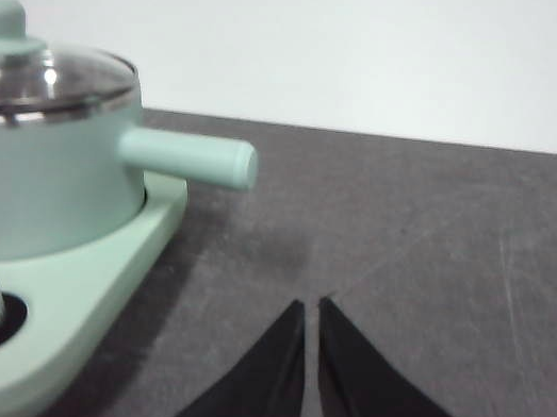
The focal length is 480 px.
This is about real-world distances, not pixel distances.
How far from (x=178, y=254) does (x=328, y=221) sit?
0.15m

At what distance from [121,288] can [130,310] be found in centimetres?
5.5

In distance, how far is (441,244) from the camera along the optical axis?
442mm

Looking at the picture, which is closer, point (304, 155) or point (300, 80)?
point (304, 155)

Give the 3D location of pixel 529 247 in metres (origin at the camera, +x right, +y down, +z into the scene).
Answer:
(0.240, 0.037, 0.446)

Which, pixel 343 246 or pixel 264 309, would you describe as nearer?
pixel 264 309

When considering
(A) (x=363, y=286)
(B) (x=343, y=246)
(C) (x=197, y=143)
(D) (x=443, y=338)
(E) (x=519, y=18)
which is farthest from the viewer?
(E) (x=519, y=18)

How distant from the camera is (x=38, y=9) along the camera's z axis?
716 millimetres

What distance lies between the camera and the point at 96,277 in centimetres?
28.3

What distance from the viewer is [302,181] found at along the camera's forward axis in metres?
0.55

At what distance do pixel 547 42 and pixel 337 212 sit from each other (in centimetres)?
39.8

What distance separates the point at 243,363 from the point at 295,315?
24 mm

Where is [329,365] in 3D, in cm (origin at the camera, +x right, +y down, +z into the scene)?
(1.0, 3.2, 9.7)

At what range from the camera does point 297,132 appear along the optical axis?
70.1 cm

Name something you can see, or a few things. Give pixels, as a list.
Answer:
- glass lid (46, 80)

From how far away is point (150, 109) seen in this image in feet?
2.44

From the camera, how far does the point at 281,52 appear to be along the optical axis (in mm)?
685

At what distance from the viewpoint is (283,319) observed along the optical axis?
0.11 meters
